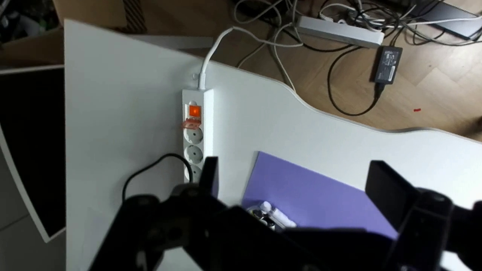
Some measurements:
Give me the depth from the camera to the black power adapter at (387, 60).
104.0 cm.
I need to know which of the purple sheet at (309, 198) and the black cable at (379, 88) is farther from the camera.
The black cable.
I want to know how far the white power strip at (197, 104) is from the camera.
50.4 cm.
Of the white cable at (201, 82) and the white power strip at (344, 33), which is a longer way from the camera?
The white power strip.
